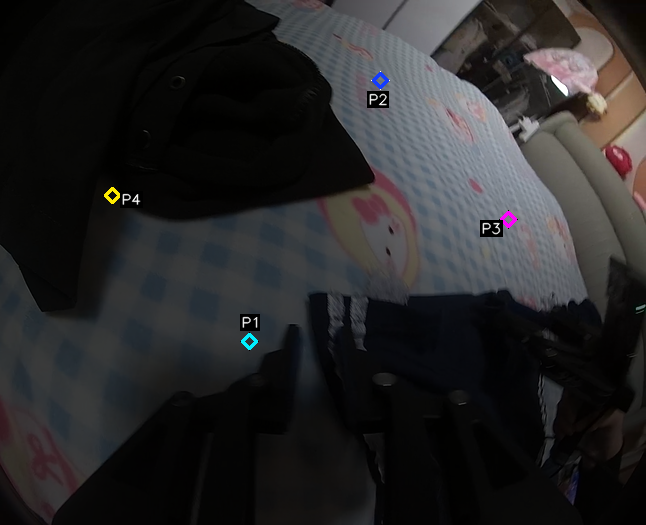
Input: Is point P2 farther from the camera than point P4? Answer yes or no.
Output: Yes
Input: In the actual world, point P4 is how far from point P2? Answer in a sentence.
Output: I get 50.7 cm.
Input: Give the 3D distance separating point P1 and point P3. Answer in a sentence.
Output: It's about 54.9 cm.
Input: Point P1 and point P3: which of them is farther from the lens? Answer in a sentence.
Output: Point P3 is more distant.
